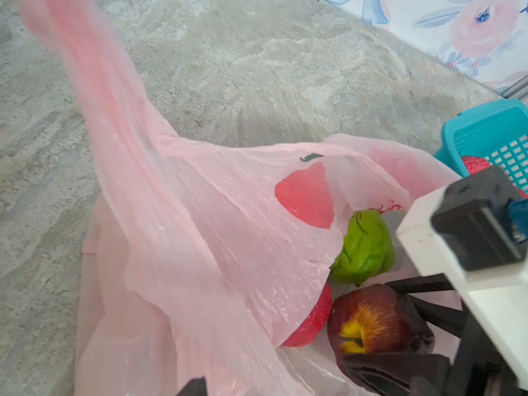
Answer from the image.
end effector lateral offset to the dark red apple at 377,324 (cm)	right: 4.7
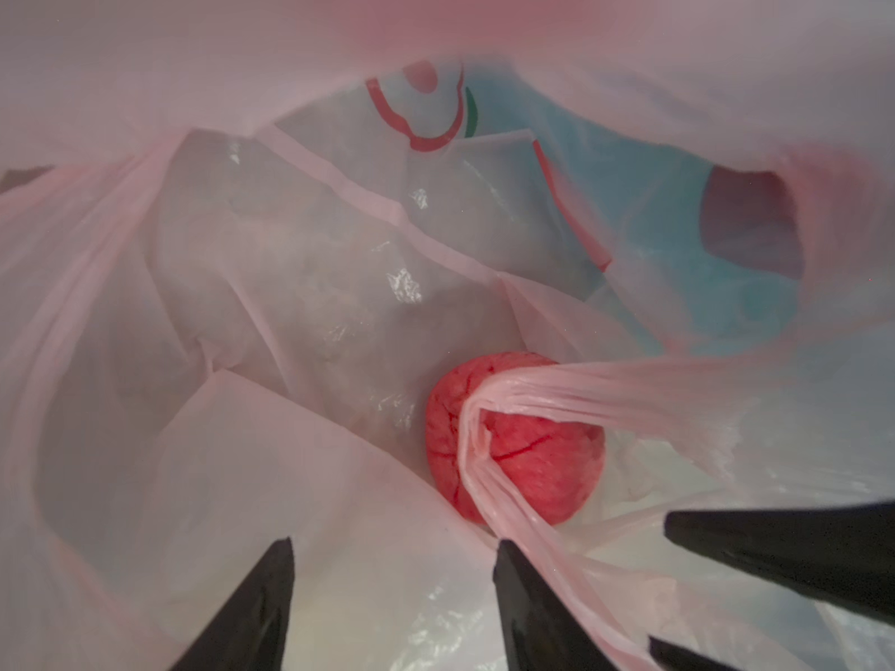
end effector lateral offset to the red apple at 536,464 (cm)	right: 4.9
